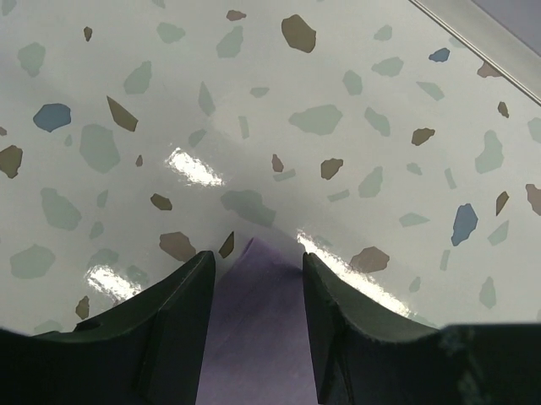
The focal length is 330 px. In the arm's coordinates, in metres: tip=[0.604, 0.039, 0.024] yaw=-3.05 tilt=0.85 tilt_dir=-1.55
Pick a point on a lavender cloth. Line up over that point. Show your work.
Lavender cloth: at (256, 360)
Going straight down, the gripper lands at: (257, 257)
Gap right in the picture: about 0.000 m
Gap up in the picture: about -0.049 m
Picture right, in the arm's axes = (cos(yaw), sin(yaw)) = (cos(-3.05), sin(-3.05)) = (-0.996, -0.091)
Picture up, in the arm's axes = (-sin(yaw), cos(yaw)) = (0.091, -0.996)
Move = gap right * picture right + gap up * picture up = 0.000 * (-0.996, -0.091) + (-0.049) * (0.091, -0.996) = (-0.004, 0.049) m
Target = tip + move = (0.604, 0.039) + (-0.004, 0.049) = (0.600, 0.088) m
Length of the move = sqrt((-0.004)^2 + 0.049^2) = 0.049 m
Lined up before moving (within 0.02 m)? 0.049 >= 0.02, so no
